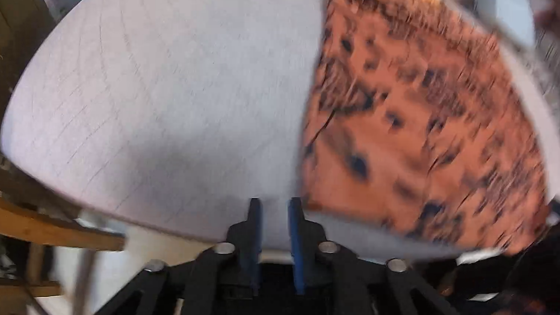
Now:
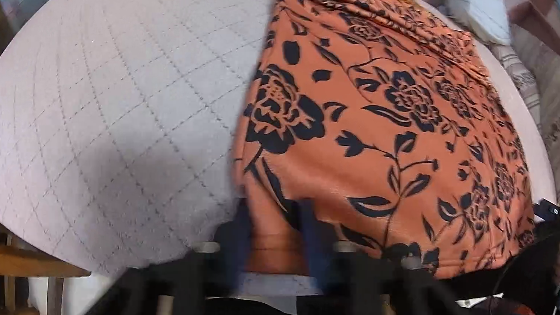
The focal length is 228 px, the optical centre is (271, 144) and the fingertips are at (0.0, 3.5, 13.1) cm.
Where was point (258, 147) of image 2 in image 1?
[327, 117]
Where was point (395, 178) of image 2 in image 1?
[425, 156]
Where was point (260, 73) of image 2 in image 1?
[323, 62]
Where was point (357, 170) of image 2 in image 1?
[398, 145]
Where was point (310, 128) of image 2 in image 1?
[364, 105]
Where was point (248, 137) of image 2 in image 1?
[318, 108]
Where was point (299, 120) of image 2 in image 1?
[356, 98]
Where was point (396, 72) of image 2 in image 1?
[428, 68]
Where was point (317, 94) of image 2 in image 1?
[368, 80]
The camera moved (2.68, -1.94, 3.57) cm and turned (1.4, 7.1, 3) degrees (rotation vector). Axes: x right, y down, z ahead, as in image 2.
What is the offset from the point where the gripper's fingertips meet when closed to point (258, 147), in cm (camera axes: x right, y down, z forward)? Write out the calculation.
Same point in image 1: (327, 117)
Lens distortion: small
Without the rotation = (327, 117) rotated by (-1.4, -7.1, -3) degrees = (296, 121)
Shift in x = 296 - 258 = 38 px
Pixels from centre = 296 - 271 = 25 px
Depth = (focal length · move right - pixels from centre · move ahead) / shift = (228 · 2.68 - 25 · 3.57) / 38 = (611.04 - 89.25) / 38 = 521.79 / 38 = 13.7 cm
Right of the camera = (x - centre x) · depth / focal length = (258 - 271) · 13.7 / 228 = -0.8 cm
Down from the camera = (y - centre y) · depth / focal length = (147 - 144) · 13.7 / 228 = 0.2 cm
From the fingertips = (right, down, depth) - fingertips = (-0.8, 0.2, 13.7) - (0.0, 3.5, 13.1) = (-0.8, -3.3, 0.6) cm
Between the fingers? no
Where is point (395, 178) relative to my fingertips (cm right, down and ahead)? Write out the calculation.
Same point in image 1: (425, 156)
Lens distortion: too large to triangulate
Estimated depth ≈ 14.9 cm
Right of the camera ≈ 9.1 cm
Down from the camera ≈ 2.5 cm
From the fingertips = (right, down, depth) - fingertips = (9.1, 2.5, 14.9) - (0.0, 3.5, 13.1) = (9.1, -1.0, 1.8) cm
Between the fingers? no
